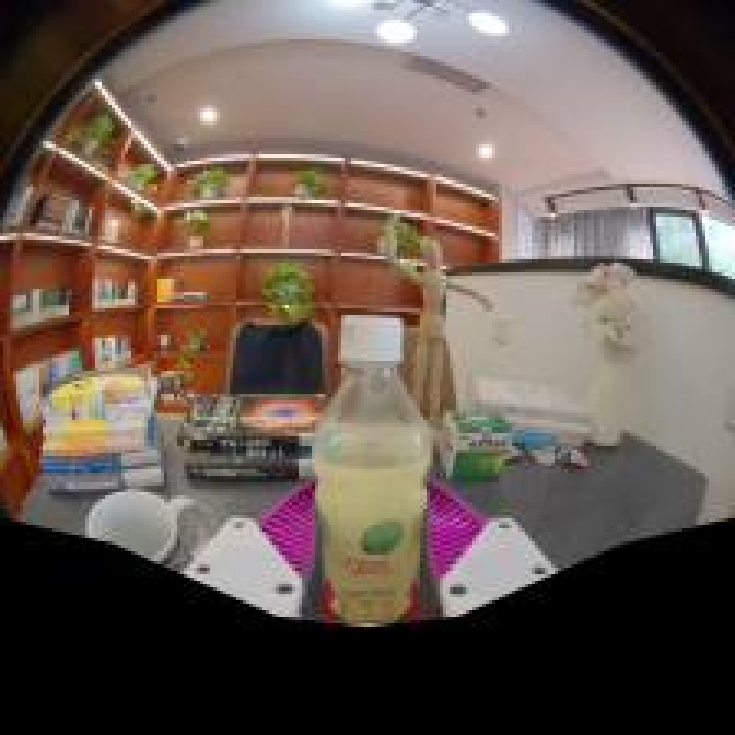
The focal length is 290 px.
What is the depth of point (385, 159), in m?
2.071
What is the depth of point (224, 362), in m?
2.237
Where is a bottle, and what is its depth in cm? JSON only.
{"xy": [372, 451], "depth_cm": 9.6}
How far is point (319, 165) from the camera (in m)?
2.034
